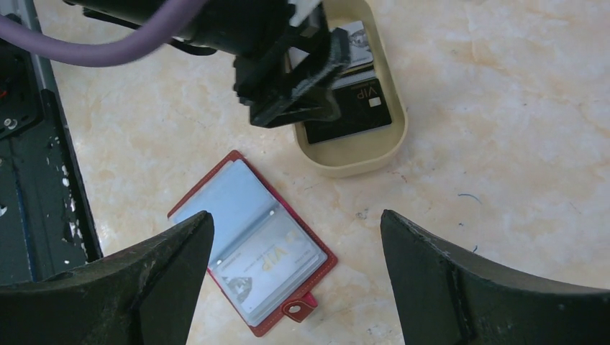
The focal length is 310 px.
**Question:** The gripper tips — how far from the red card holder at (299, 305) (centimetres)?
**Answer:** 14.3 centimetres

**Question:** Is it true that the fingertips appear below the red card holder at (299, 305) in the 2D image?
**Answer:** no

